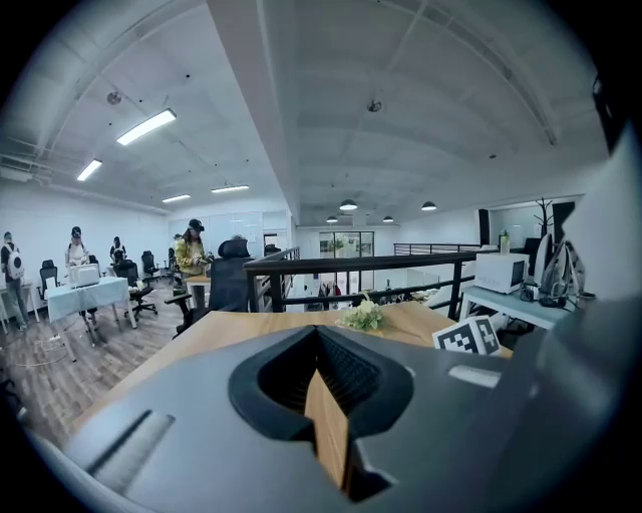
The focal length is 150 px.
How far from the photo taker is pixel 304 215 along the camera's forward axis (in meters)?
7.15

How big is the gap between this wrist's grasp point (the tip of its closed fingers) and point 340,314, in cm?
69.4

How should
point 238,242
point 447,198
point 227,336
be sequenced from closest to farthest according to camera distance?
point 227,336
point 238,242
point 447,198

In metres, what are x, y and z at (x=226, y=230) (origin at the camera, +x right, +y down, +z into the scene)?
(-3.457, -0.887, 4.986)

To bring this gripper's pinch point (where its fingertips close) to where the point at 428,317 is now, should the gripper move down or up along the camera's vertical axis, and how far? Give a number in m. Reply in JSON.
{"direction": "down", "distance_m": 0.250}

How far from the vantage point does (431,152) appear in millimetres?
3157

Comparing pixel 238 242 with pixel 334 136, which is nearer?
pixel 238 242

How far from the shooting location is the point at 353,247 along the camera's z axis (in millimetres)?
7374

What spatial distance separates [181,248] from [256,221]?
3.91 m

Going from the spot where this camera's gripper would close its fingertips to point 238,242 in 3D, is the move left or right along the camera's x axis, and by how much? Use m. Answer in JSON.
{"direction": "left", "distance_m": 0.773}

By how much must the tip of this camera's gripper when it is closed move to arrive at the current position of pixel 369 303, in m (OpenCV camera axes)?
(0.211, 0.163, 0.534)

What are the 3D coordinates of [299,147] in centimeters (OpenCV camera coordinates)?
(-54.8, -277.5, 340.5)

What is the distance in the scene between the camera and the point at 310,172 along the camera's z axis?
465.6 cm

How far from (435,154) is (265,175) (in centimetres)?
540.5

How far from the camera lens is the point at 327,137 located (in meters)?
3.06

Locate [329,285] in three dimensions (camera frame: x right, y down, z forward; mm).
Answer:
(586, 2010, 9972)

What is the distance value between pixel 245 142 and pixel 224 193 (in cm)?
256.3

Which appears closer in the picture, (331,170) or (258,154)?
(258,154)

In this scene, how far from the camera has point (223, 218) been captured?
16.240 feet

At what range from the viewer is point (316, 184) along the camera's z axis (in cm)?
551.3

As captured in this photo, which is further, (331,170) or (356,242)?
(356,242)

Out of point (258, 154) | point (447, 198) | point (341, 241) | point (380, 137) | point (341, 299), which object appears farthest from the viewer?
point (341, 241)

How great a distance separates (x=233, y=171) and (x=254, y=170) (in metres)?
0.71

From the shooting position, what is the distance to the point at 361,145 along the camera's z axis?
3.32 m

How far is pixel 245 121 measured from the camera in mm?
2291

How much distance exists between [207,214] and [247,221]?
1670 mm

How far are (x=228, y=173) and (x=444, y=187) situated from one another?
7.83m
